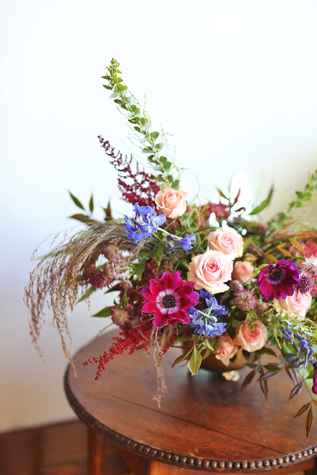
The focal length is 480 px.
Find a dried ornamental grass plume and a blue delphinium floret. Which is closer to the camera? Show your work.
Dried ornamental grass plume: pixel (68, 277), depth ≈ 66.7 cm
Blue delphinium floret: pixel (143, 222), depth ≈ 57.8 cm
Comparison: 57.8 < 66.7
Answer: blue delphinium floret
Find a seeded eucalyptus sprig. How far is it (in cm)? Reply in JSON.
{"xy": [142, 128], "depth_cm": 65.3}
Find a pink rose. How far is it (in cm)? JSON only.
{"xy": [210, 271], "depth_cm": 61.6}
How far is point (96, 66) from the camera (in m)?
0.928
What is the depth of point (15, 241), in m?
0.941
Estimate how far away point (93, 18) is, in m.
0.909
